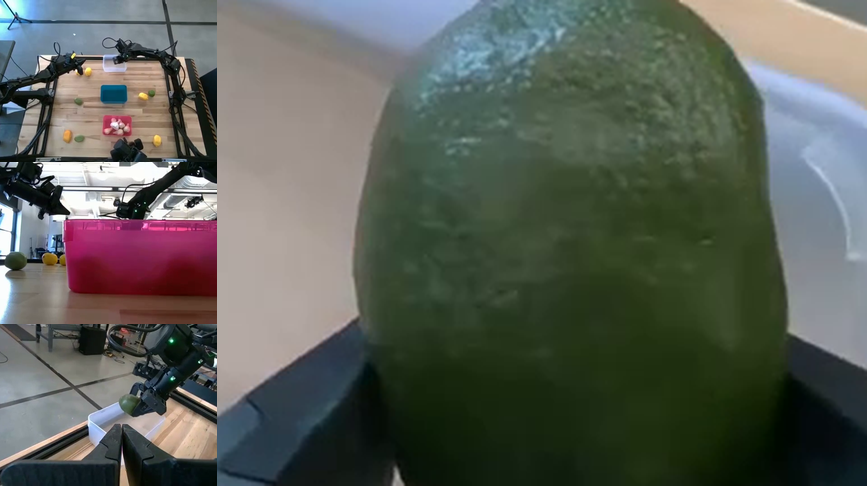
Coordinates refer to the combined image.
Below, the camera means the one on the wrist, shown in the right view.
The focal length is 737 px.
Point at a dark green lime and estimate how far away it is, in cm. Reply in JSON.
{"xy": [574, 255], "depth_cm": 7.3}
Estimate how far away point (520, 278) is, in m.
0.07
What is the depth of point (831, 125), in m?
0.13
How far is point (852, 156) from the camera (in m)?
0.13
